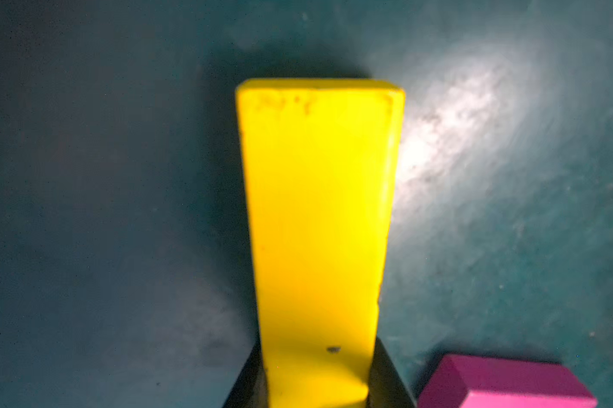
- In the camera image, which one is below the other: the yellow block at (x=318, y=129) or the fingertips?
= the fingertips
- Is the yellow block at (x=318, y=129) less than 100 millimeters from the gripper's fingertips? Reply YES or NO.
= YES
